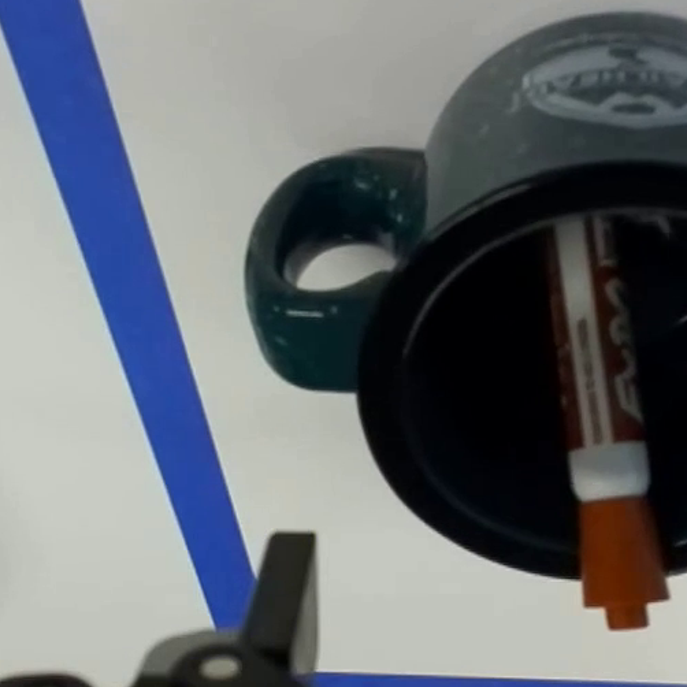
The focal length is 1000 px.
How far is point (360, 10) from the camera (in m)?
0.243
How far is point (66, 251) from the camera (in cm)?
30.0
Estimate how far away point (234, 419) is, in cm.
33.8
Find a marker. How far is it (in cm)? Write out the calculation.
Position in the image: (624, 586)
Opposite edges: (565, 429), (643, 417)
Apparent size = √((643 − 565)² + (429 − 417)²) = 79 px
Actual size ≈ 1.7 cm
Distance from the camera = focal length × actual size / apparent size = 1000 × 1.7 / 79 = 21.5 cm
